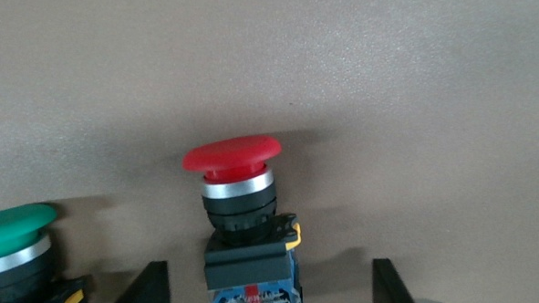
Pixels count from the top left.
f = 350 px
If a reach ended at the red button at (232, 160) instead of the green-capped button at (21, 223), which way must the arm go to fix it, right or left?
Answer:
left
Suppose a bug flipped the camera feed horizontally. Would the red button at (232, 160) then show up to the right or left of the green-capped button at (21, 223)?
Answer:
left
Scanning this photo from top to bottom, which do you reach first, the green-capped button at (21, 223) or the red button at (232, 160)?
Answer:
the red button
